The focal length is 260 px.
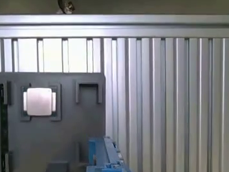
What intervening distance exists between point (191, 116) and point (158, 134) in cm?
6.4

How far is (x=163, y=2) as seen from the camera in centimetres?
131.6

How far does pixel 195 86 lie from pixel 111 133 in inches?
6.27

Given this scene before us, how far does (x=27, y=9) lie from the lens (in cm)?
122.6

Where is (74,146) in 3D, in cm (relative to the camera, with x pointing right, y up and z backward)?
(-6.4, -9.7, -39.6)

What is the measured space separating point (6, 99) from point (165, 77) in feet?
0.830

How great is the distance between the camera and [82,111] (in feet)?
1.309

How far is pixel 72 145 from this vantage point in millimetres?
395

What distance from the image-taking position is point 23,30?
0.399 m

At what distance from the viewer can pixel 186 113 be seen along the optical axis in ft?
1.424

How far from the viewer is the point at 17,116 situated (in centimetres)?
38.3

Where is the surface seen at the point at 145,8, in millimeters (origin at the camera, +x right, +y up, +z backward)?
(149, 374, -1301)

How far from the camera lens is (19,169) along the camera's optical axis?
1.251ft

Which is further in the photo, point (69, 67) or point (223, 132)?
point (223, 132)

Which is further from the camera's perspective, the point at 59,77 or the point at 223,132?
the point at 223,132

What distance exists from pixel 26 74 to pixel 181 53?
0.252 meters

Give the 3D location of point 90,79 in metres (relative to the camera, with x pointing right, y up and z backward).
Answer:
(-0.039, 0.010, -0.403)

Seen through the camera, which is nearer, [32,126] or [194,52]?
[32,126]

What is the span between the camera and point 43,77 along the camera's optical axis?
15.44 inches

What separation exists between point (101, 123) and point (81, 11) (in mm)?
958

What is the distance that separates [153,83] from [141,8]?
947 millimetres
